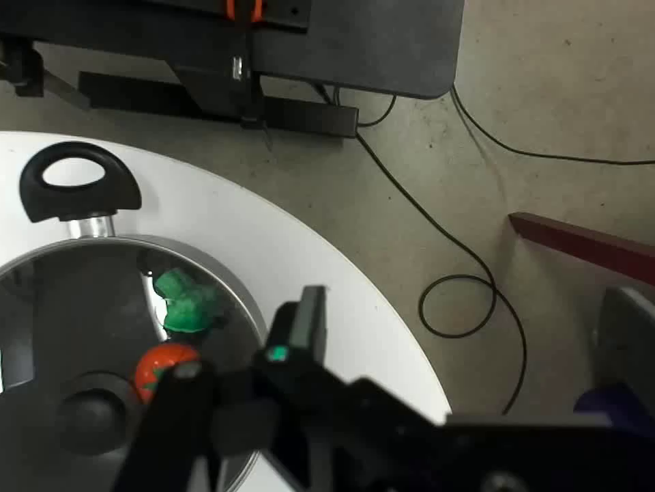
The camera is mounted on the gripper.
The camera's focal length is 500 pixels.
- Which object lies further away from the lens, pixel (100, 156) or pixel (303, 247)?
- Pixel (303, 247).
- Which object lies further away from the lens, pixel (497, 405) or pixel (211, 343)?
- Pixel (497, 405).
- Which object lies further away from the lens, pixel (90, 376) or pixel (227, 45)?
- Pixel (227, 45).
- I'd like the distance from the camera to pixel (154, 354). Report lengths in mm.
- Approximately 473 mm.
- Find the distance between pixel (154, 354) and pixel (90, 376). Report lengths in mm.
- Approximately 108 mm.
